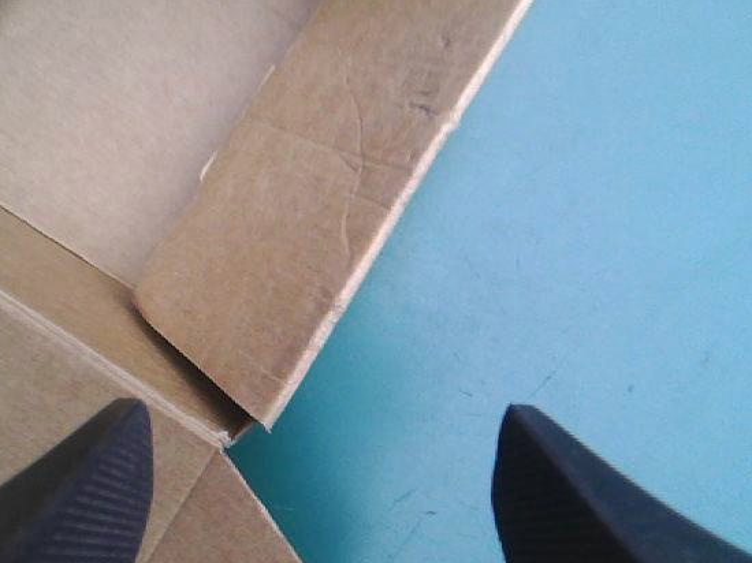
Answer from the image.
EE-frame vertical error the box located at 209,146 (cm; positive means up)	+1.7
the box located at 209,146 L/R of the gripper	left
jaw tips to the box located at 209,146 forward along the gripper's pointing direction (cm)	20.8
